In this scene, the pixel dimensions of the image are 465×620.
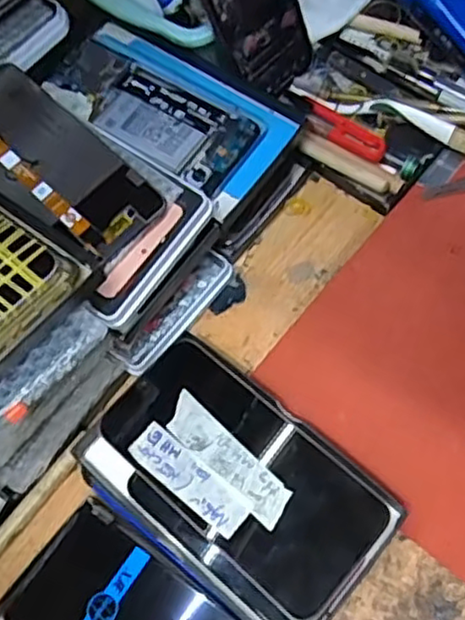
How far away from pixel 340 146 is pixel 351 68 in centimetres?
7.6

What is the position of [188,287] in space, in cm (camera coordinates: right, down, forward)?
(-2.7, -1.5, 46.3)

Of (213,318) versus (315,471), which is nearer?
(315,471)

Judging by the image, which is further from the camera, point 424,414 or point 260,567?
point 424,414

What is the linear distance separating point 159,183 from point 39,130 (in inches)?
3.31

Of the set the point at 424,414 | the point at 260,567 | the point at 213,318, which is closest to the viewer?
the point at 260,567

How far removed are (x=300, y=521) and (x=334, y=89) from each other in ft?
1.069

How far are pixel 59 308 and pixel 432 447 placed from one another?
23.1 cm

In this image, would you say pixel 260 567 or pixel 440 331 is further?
pixel 440 331

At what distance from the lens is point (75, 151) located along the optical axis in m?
0.431

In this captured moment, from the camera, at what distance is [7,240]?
386mm

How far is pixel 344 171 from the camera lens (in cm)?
48.0

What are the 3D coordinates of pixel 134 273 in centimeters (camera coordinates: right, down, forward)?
(-5.6, -2.2, 41.4)

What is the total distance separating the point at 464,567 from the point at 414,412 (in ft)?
0.311

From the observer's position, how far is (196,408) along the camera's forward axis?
406 mm

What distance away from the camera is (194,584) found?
38.0cm

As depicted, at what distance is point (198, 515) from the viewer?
38.2 centimetres

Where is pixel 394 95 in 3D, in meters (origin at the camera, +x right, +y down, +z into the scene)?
(0.124, -0.163, 0.498)

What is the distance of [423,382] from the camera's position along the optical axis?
0.421m

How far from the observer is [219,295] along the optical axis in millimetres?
469

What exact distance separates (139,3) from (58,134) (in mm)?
131

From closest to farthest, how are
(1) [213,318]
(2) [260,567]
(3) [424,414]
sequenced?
1. (2) [260,567]
2. (3) [424,414]
3. (1) [213,318]

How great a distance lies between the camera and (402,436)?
404mm
